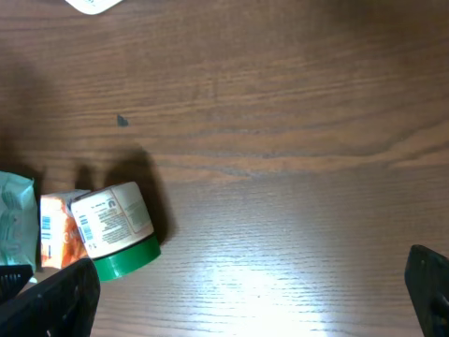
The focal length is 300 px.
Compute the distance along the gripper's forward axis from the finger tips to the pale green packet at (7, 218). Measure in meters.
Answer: 0.22
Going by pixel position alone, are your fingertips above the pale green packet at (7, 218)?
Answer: no
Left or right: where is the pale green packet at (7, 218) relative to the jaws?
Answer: left
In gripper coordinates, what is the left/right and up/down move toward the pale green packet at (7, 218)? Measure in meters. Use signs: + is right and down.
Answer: -0.27, 0.13
